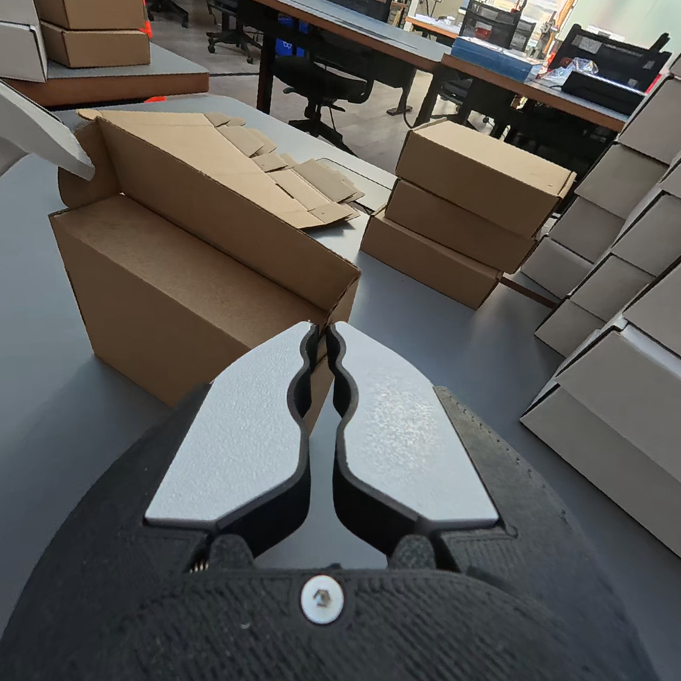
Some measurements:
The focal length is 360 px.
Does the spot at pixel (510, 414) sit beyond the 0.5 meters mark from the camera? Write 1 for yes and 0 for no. 0
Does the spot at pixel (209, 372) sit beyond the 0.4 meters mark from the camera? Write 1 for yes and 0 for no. 0
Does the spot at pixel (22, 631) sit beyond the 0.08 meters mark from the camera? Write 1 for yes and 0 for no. 0
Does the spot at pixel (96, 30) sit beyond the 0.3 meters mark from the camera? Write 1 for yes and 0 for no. 1
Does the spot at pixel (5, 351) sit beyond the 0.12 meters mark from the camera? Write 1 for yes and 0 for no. 1
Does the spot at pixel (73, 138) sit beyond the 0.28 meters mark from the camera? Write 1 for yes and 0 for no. 0
